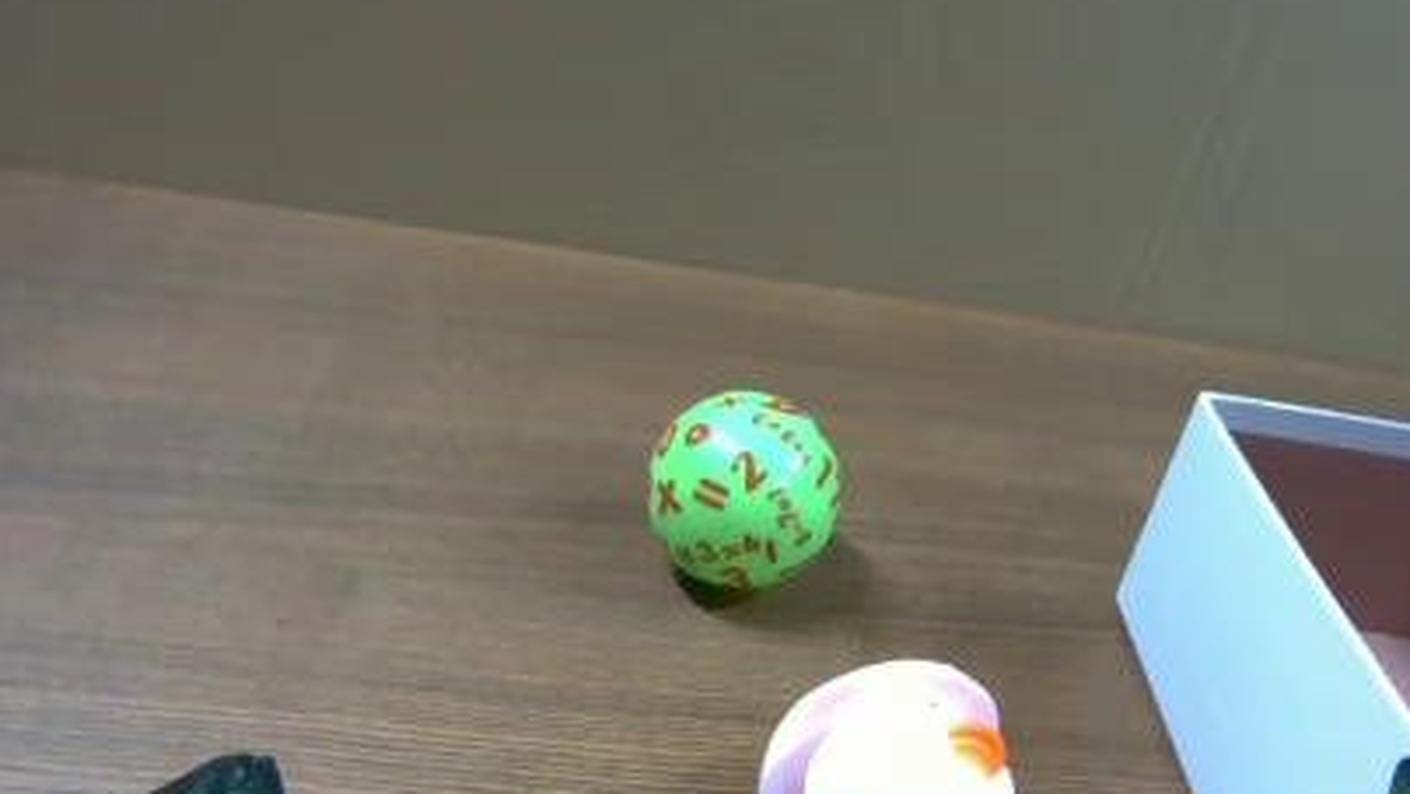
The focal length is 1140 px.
- In camera terms, the target is the green ball at (746, 473): what left/right, up/down and forward/back move should the pink hat at (911, 676) make to get there? [inches]
- 1.9 inches left, then 2.0 inches up, then 2.2 inches forward.
- Would the green ball turn out too wide for fingers spreading to 5 inches? True or false?
- False.
